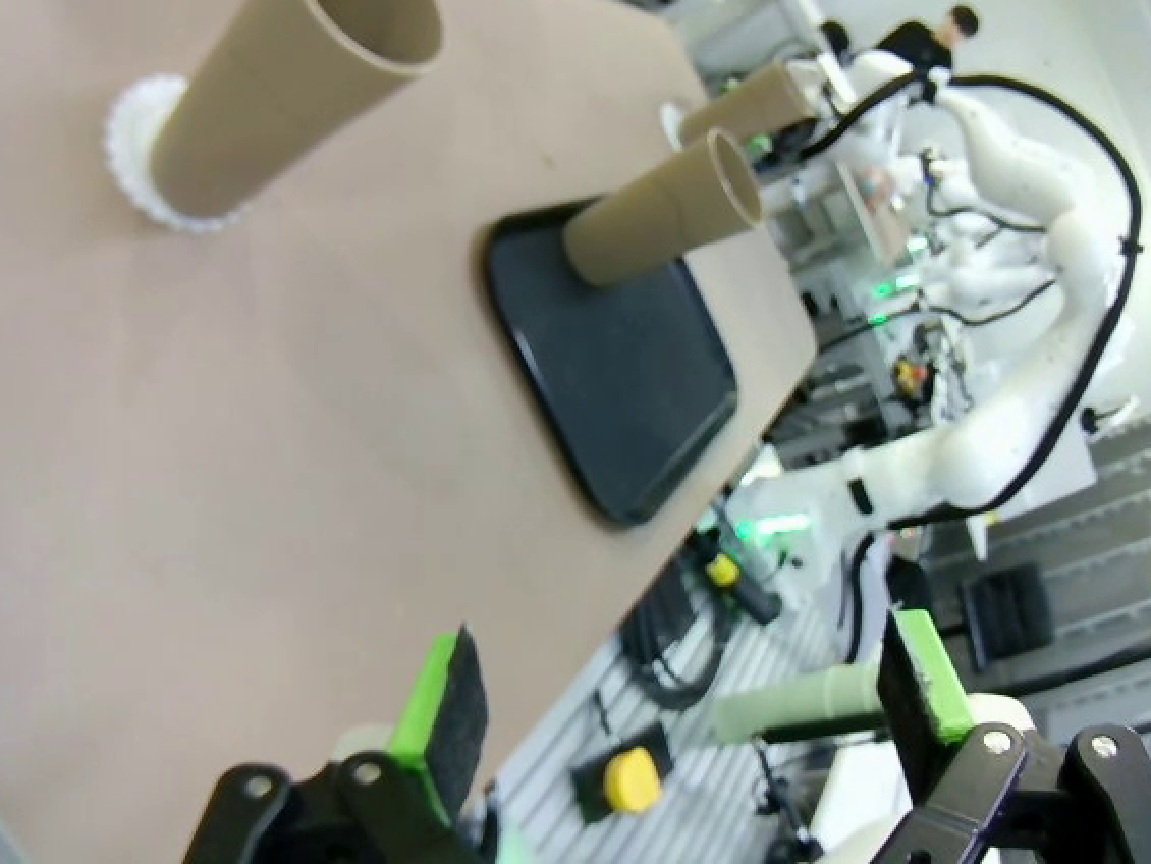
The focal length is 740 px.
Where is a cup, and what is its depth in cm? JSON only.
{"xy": [697, 200], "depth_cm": 55.3}
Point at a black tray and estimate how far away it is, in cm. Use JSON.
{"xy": [626, 365], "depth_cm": 65.8}
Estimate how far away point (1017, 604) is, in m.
3.250
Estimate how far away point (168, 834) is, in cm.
23.2
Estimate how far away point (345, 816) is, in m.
0.083
